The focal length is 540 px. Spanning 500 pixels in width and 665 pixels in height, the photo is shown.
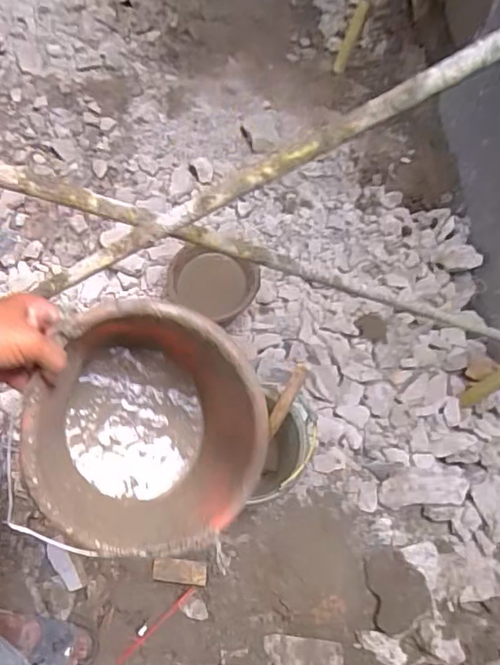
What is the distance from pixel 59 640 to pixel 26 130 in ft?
5.26

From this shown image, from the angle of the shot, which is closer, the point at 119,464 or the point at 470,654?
the point at 119,464

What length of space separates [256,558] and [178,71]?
180.0 cm

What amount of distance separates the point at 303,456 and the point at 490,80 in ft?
4.24

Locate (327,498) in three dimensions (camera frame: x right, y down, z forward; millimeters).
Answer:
(188, 444, 1432)

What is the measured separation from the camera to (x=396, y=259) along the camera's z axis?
1.85 meters

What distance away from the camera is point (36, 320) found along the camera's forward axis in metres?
0.47

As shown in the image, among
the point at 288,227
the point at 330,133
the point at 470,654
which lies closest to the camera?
the point at 330,133

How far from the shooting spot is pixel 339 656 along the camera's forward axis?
1.22 metres

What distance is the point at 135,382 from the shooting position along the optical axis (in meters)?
0.64

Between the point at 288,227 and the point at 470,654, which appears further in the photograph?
the point at 288,227

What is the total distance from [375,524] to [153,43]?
1.94 meters

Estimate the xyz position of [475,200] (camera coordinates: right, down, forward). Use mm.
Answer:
(674, -383, 2028)

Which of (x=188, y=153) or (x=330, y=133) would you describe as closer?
(x=330, y=133)

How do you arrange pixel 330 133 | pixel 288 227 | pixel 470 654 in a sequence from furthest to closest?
pixel 288 227
pixel 470 654
pixel 330 133

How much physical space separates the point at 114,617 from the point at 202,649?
0.744 ft

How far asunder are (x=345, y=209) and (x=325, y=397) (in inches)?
26.17

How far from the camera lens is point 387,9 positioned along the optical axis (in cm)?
226.1

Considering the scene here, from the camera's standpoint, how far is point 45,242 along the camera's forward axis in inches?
63.85

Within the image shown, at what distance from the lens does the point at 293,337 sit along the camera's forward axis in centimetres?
166.0

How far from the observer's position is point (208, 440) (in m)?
0.60

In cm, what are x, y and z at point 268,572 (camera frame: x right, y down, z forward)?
(3.8, 58.9, 127.4)

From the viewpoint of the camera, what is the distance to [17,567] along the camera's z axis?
117.3 centimetres
